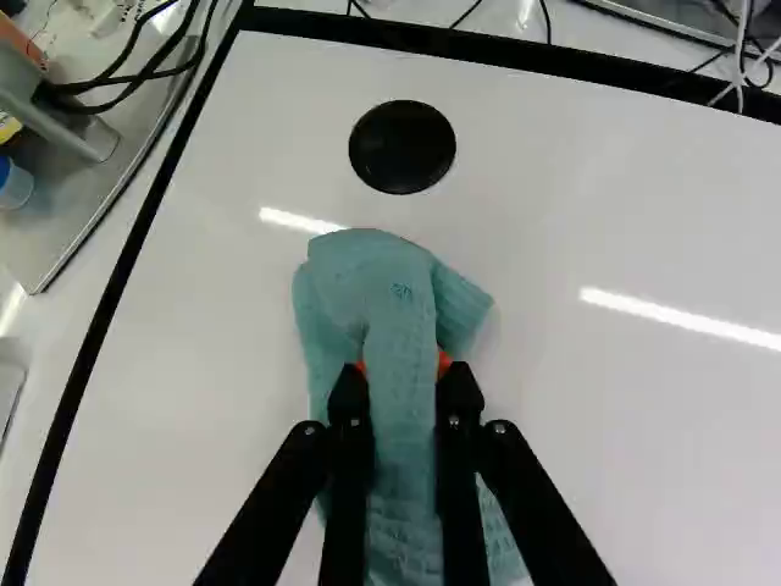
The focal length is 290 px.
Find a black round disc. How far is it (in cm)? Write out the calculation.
Position in the image: (403, 141)
Endpoints: (349, 147), (455, 147)
Size in the image = 455 - 349 = 106 px
True size: about 8.9 cm
Distance from the camera = focal length * true size / size in the image = 290 * 8.9 / 106 = 24.3 cm
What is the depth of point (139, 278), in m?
0.23
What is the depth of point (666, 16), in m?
0.24
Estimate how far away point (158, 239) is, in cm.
23.4
